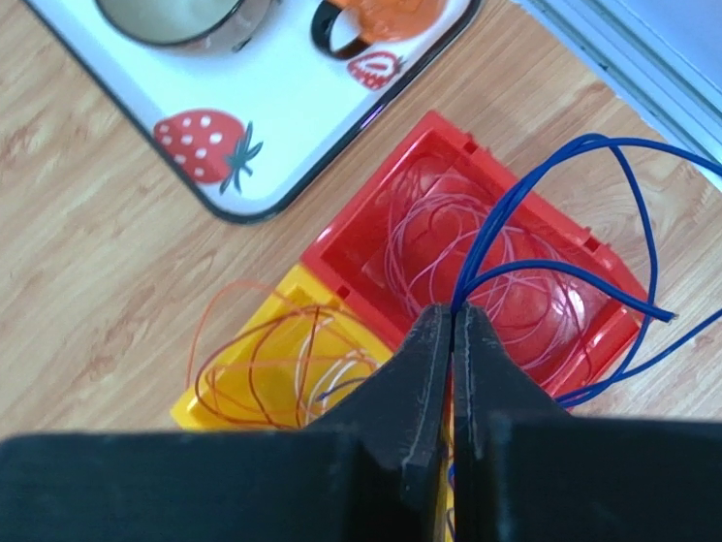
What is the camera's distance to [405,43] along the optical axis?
451mm

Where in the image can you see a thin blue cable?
(596, 143)

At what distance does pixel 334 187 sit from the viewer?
18.13 inches

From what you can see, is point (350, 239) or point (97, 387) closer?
point (350, 239)

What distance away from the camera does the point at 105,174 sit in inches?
20.44

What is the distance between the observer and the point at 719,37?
383 millimetres

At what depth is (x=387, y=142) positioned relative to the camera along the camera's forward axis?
453mm

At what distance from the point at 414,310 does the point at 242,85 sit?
22.0 cm

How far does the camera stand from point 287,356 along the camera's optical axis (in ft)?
1.402

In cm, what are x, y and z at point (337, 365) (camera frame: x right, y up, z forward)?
(-1.4, -6.3, 43.3)

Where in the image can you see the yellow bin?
(219, 404)

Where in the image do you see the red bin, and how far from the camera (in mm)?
(450,143), 359 mm

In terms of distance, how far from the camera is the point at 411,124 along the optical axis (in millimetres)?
448

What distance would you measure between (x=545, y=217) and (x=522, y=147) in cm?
10.2

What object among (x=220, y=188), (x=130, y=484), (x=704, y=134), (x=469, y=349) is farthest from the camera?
(x=220, y=188)

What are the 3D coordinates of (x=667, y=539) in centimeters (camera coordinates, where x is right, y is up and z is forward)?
(1.5, -1.3, 2.9)

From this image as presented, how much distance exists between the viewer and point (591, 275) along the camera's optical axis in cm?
34.6

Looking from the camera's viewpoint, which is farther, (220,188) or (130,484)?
(220,188)

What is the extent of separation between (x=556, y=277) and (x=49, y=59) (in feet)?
1.468

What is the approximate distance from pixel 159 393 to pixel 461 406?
0.436 meters
